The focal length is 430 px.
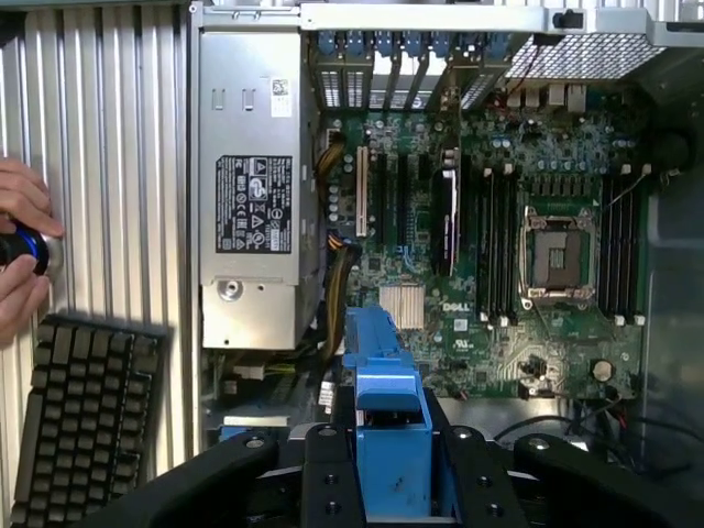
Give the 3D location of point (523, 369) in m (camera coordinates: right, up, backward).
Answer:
(0.175, -0.102, -0.441)

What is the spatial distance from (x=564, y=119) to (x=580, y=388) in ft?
0.897

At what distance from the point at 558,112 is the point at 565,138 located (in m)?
0.025

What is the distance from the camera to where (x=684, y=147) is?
1.257 feet

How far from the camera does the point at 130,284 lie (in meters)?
0.464

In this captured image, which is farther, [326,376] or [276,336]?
[326,376]

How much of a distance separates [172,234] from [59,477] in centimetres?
27.4

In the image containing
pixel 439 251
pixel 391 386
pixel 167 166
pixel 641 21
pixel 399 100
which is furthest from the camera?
pixel 167 166

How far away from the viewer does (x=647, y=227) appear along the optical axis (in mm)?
432

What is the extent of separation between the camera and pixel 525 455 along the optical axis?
0.332ft

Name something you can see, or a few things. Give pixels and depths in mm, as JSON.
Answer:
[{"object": "motherboard", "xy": [518, 219], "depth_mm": 431}, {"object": "keyboard", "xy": [87, 408], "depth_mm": 433}]

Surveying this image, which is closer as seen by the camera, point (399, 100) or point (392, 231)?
point (399, 100)

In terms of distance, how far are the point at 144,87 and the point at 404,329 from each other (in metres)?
0.368

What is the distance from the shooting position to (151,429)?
459 mm

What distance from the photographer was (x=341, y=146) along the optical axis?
365 millimetres

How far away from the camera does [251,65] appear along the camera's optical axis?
0.280 metres

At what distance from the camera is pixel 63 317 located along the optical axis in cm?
44.6

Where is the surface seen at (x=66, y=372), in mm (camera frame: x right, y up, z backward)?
(-288, -105, -433)
